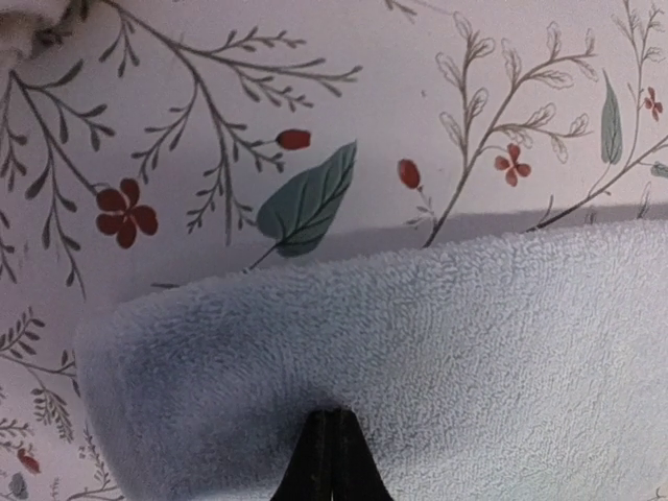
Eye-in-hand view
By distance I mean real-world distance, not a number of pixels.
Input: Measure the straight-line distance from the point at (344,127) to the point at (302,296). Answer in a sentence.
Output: A string stretched from the point at (344,127) to the point at (302,296) would measure 1.7 inches.
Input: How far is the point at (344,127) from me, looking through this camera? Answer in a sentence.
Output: From where the picture was taken, the point at (344,127) is about 3.4 inches away.
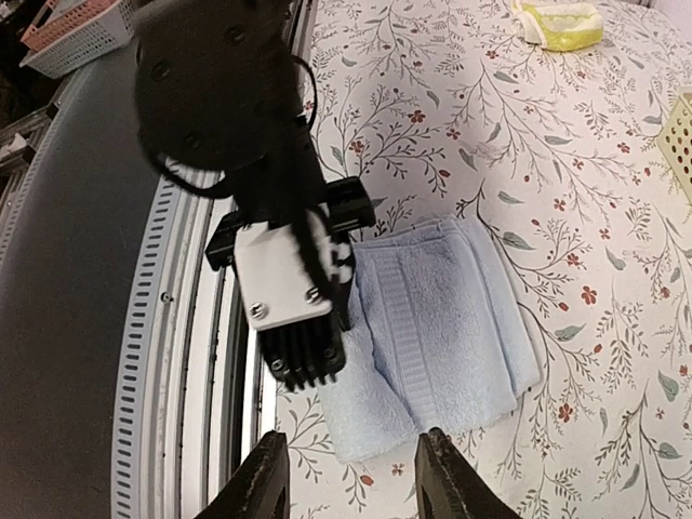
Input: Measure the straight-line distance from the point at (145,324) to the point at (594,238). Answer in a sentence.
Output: A string stretched from the point at (145,324) to the point at (594,238) would measure 17.6 inches.
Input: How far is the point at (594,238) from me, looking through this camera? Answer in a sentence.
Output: From where the picture was taken, the point at (594,238) is about 11.7 inches away.
